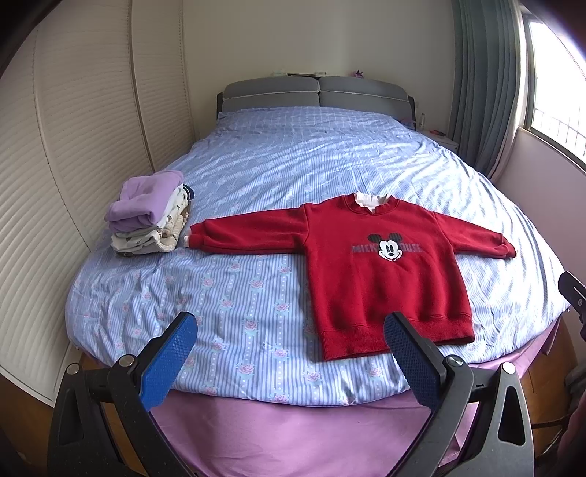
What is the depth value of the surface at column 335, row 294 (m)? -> 0.401 metres
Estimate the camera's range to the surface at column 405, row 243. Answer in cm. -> 48.0 centimetres
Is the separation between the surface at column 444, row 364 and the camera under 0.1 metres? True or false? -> True
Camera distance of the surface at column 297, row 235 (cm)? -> 49.6 centimetres
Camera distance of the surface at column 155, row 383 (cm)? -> 6.5 centimetres
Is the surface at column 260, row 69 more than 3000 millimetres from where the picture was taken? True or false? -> False
